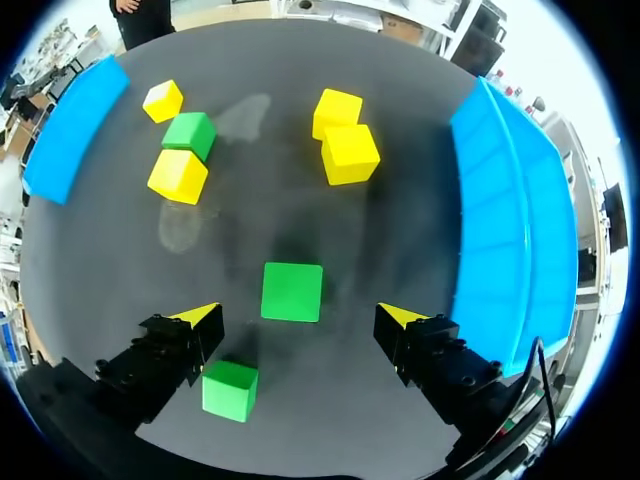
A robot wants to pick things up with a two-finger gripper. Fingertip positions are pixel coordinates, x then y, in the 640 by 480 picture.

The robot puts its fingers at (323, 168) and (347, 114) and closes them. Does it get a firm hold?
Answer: No

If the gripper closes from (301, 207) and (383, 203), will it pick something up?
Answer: No

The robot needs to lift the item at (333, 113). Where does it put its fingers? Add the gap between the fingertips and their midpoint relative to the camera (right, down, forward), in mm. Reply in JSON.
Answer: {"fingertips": [[292, 137], [376, 132]], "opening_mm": 65, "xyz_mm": [21, -75, 144]}

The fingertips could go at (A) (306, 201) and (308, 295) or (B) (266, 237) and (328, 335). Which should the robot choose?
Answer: B

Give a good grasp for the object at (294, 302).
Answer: [[251, 286], [336, 290]]

